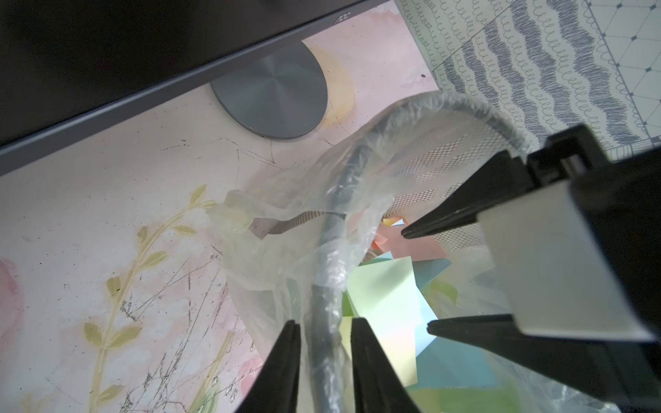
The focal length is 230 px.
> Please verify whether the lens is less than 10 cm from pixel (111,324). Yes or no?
No
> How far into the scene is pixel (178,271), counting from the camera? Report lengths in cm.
28.4 cm
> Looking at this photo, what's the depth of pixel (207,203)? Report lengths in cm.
31.4 cm
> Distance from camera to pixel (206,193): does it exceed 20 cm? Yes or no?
Yes
